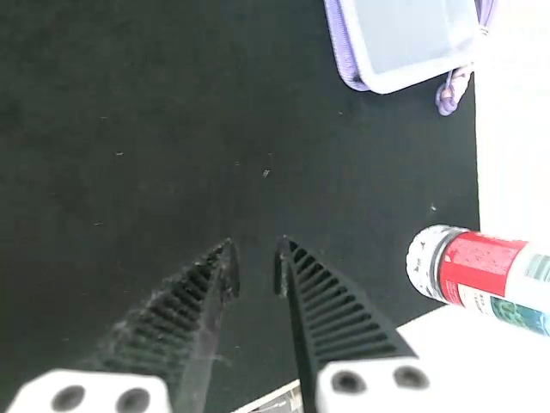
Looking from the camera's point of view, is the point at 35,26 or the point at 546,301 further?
the point at 546,301

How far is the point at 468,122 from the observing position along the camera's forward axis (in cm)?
35.4

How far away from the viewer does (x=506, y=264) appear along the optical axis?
266 mm

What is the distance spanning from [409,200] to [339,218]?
7.3 centimetres

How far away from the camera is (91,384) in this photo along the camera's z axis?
0.074 metres

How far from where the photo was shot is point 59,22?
198 millimetres

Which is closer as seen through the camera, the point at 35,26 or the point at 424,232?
the point at 35,26

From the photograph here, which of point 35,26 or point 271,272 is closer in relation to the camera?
point 35,26

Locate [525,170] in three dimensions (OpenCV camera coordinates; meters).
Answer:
(0.266, -0.031, 0.409)

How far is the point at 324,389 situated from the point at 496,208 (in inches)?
15.09

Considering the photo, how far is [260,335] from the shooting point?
27.1 centimetres

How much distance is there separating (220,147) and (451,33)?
0.737 feet

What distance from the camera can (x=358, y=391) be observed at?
0.248ft

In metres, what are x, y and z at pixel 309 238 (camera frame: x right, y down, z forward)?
(0.029, 0.027, 0.283)

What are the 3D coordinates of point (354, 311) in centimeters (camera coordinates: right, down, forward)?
(2.1, 2.7, 9.8)

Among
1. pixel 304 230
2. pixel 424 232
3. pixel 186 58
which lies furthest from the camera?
pixel 424 232

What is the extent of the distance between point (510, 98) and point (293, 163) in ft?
0.860

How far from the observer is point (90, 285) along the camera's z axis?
217 millimetres

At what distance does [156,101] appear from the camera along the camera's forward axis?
226 mm

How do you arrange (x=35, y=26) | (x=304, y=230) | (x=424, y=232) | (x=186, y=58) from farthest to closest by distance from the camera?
(x=424, y=232) → (x=304, y=230) → (x=186, y=58) → (x=35, y=26)

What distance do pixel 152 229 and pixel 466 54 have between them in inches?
11.12

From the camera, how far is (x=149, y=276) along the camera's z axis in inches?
9.15

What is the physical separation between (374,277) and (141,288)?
182mm
